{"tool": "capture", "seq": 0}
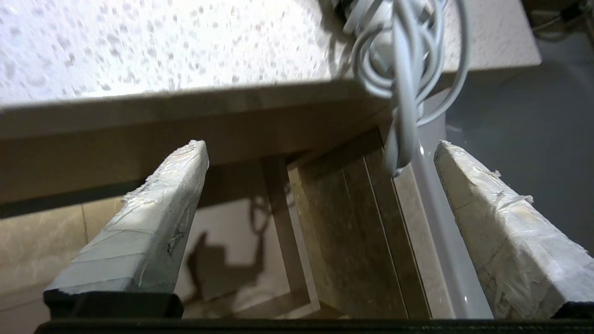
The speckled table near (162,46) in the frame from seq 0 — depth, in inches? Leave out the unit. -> 5.4
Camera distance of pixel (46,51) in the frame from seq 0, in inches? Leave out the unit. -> 4.7
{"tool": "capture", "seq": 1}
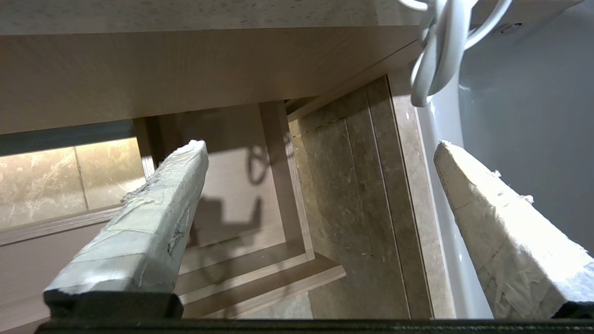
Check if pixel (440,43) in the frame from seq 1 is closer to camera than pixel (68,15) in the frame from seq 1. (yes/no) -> yes
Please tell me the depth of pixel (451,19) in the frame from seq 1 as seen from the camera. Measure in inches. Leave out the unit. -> 3.2
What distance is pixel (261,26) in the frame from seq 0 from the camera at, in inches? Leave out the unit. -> 6.3
